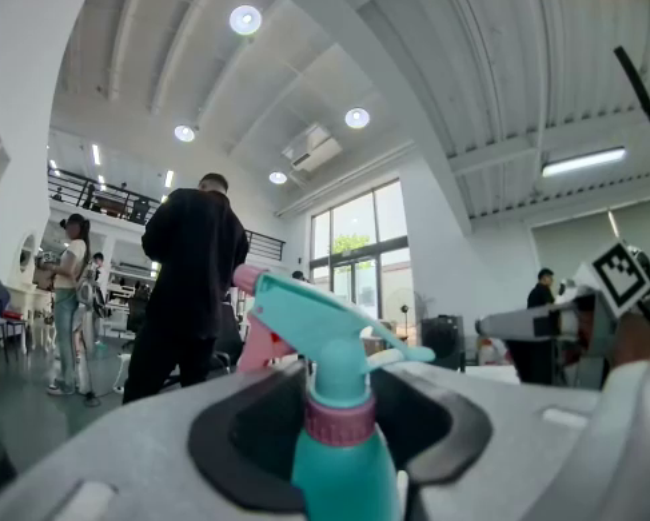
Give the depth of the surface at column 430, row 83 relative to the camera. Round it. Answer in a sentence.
It's about 1.2 m away.

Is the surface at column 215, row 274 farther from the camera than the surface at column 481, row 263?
no

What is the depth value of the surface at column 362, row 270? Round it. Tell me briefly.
Roughly 5.0 m from the viewpoint.

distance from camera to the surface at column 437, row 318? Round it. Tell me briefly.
Roughly 2.8 m from the viewpoint.

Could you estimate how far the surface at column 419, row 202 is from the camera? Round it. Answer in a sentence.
It's about 4.0 m away.

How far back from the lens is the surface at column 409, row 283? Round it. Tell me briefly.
4.1 m from the camera.

